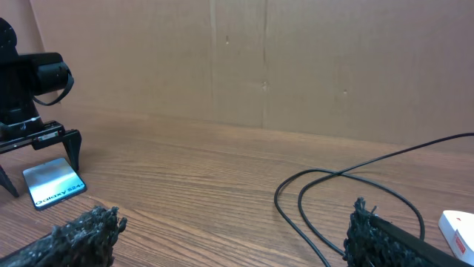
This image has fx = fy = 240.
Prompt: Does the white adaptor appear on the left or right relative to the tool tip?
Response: Right.

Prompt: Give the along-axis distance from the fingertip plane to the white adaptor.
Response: 16.2cm.

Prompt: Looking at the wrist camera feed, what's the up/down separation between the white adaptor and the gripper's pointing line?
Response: 15.9cm down.

